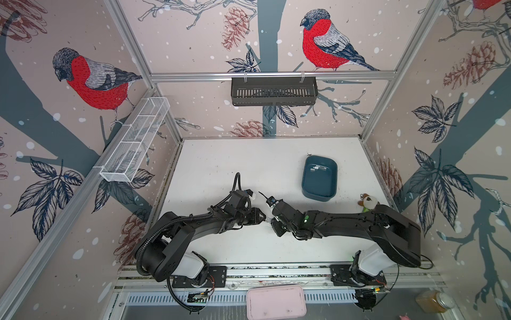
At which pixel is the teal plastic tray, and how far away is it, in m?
(319, 175), 1.048 m
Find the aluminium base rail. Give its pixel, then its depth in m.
(326, 283), 0.730 m
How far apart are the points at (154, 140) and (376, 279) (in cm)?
101.9
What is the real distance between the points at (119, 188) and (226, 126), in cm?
64.2
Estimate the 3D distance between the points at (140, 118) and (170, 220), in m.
0.577
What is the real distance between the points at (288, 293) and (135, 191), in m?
0.762
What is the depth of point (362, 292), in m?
0.717
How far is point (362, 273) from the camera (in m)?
0.634
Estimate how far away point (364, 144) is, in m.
1.265
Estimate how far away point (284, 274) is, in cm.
76.2
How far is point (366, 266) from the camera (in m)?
0.603
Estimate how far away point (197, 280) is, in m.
0.648
